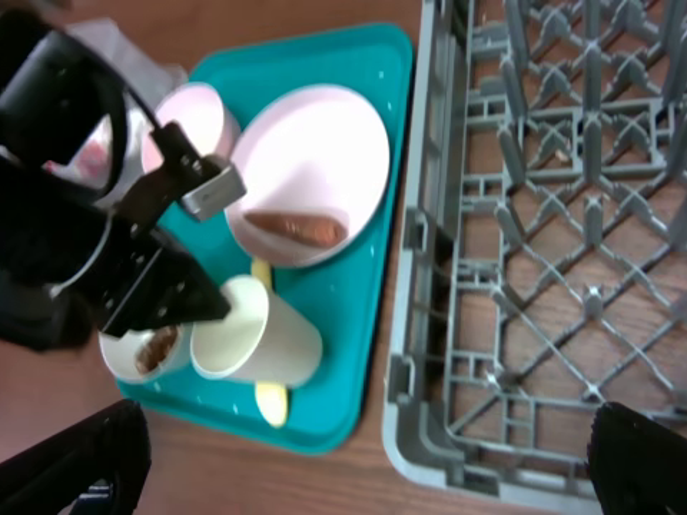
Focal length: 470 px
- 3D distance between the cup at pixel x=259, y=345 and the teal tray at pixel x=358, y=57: 12.5in.
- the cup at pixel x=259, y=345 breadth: 3.3in.
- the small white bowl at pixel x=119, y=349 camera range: 18.7in.
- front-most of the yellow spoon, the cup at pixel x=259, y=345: The cup.
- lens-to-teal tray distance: 18.9in.
